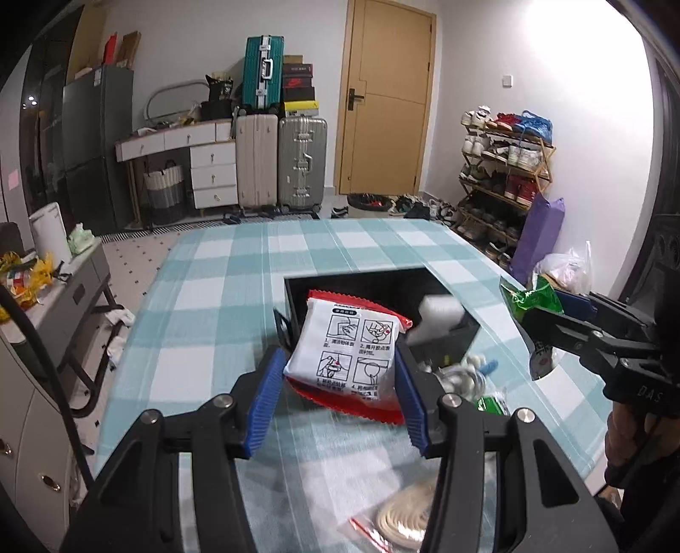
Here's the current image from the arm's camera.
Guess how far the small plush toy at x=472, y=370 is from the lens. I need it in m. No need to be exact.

Around 0.20 meters.

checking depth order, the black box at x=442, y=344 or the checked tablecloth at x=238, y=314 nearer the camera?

The black box.

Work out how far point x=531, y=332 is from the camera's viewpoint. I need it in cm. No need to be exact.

Around 12 centimeters.

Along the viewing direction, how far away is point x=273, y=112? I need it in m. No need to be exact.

Around 1.52 meters.

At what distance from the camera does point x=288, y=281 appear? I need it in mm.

Around 269 millimeters.

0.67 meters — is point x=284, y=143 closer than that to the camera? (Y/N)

N.

